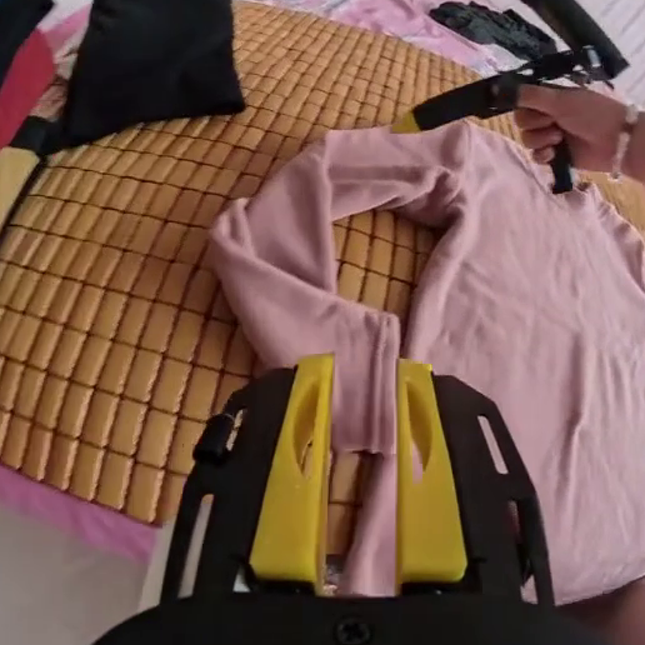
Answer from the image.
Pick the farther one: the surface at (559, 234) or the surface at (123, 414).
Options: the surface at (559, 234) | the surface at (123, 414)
the surface at (559, 234)
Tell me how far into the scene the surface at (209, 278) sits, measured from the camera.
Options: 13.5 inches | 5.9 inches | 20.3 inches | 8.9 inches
13.5 inches
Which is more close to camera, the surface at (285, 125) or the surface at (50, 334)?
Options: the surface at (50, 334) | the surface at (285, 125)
the surface at (50, 334)
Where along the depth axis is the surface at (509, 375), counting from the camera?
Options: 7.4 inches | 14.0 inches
14.0 inches
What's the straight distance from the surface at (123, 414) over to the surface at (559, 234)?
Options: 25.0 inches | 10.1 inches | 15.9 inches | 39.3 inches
25.0 inches
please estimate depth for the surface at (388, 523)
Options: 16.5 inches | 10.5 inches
10.5 inches
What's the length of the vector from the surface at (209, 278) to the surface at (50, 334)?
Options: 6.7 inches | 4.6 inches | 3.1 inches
6.7 inches
